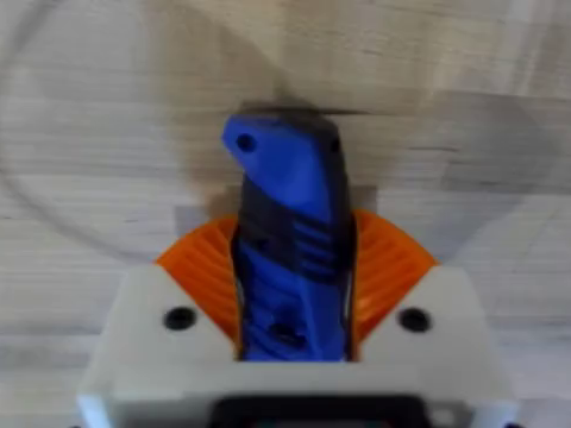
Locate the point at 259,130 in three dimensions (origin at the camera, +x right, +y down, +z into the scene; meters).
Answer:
(-0.010, -0.034, 0.176)

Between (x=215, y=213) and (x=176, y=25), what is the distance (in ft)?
0.270

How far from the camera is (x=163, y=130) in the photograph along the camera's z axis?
18.6 centimetres

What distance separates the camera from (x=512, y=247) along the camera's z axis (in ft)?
0.763

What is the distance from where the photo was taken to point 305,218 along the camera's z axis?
0.184 metres

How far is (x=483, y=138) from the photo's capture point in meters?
0.203

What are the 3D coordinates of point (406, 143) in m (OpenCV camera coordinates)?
(0.056, -0.033, 0.200)

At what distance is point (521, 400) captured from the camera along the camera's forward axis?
28.7 centimetres

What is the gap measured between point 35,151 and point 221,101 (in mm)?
82

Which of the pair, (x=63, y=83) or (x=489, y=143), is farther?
(x=489, y=143)

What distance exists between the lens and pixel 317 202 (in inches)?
7.19

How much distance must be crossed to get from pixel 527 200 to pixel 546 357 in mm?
116

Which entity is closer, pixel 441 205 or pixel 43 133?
pixel 43 133

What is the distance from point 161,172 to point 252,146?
4.5 centimetres

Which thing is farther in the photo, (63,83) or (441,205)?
(441,205)

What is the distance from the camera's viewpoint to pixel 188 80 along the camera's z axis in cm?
17.8

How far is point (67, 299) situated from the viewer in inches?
8.54

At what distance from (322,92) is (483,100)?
7.4 centimetres

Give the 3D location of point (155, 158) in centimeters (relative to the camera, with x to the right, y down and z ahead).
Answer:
(-5.7, -2.4, 19.1)

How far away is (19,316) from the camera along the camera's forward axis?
0.218 m

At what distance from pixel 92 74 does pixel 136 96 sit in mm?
18
